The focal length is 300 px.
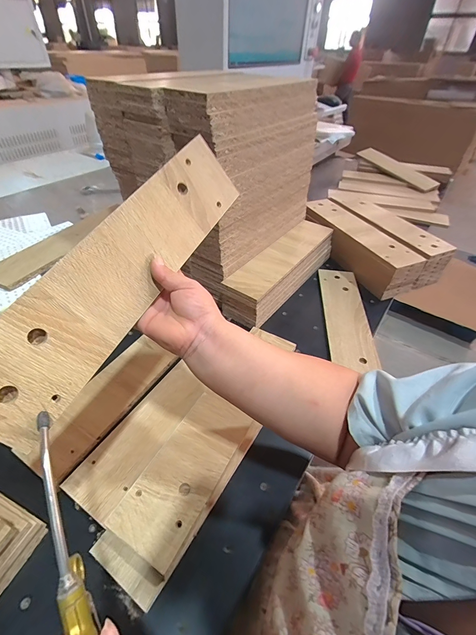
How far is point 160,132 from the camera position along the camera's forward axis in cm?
47.4

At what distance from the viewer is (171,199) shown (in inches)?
13.54

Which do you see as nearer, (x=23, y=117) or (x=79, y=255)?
(x=79, y=255)

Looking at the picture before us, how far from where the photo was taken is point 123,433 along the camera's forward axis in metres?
0.460

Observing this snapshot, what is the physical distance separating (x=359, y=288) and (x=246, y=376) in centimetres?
53.5

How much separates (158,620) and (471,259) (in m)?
2.867

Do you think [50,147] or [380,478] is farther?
[50,147]

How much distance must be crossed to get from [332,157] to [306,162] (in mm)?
921

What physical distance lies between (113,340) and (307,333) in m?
0.431

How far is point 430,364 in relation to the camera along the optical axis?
1820 millimetres

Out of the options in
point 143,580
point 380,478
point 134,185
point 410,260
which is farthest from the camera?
point 410,260

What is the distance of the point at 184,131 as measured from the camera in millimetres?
472

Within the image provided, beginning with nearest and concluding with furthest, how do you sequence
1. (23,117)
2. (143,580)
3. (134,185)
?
(143,580) < (134,185) < (23,117)

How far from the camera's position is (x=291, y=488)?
42.7cm

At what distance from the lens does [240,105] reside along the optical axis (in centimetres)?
47.1

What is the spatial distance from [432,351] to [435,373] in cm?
191.0

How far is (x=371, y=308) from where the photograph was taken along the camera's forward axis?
722 mm

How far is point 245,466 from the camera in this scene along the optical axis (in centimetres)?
44.2

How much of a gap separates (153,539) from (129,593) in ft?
0.177

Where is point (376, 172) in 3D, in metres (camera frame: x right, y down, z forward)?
(0.568, -0.598, 1.220)

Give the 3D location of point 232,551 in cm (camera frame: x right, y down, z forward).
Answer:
(-0.6, 28.2, 37.3)

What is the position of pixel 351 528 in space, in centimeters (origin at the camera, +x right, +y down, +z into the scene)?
(8.3, 15.4, 22.6)

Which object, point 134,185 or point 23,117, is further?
point 23,117
